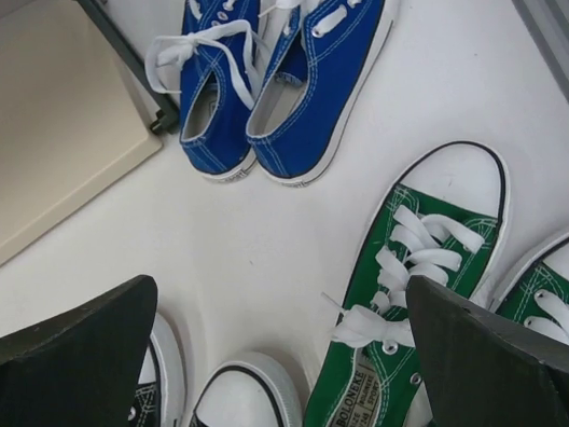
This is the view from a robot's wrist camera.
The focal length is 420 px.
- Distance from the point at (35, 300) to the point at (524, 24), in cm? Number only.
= 52
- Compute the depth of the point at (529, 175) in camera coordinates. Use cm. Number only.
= 32
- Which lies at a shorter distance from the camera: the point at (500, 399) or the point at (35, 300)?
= point at (500, 399)
